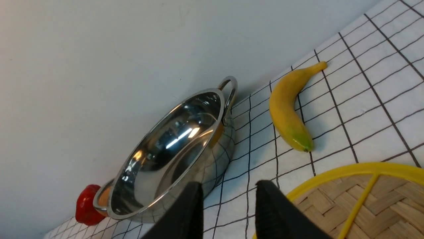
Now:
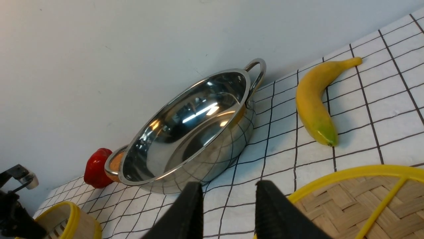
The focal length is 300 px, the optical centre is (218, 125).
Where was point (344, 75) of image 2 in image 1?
[313, 81]
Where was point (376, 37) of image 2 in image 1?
[337, 39]
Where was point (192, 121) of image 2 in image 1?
[176, 146]
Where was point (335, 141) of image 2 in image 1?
[310, 147]
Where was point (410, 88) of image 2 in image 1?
[373, 85]
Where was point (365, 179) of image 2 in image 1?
[341, 180]
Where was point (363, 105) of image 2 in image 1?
[333, 107]
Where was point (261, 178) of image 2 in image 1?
[247, 192]
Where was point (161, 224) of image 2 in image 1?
on the gripper
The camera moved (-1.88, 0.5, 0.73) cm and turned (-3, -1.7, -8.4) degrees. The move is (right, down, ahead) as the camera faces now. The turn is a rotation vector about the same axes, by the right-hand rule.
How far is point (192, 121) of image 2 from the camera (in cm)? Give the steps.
In image 1: (176, 146)
Lens distortion: small
With the camera's turn undone = (176, 146) rotated by (3, 1.7, 8.4) degrees = (184, 125)
Parallax in x = 184 - 192 = -8 px, too small to triangulate
Depth ≈ 62.5 cm
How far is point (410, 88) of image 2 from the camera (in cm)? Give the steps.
In image 1: (373, 85)
Lens distortion: small
With the camera's turn undone = (373, 85) rotated by (3, 1.7, 8.4) degrees = (391, 93)
Parallax in x = 391 - 410 = -19 px
Pixels from centre = 391 - 218 = 173 px
Depth = (focal length × move right - pixels from centre × move ahead) / parallax = (300 × (-1.88) - 173 × 0.73) / (-19) = (-564 - 126.29) / (-19) = -690.29 / (-19) = 36.3 cm
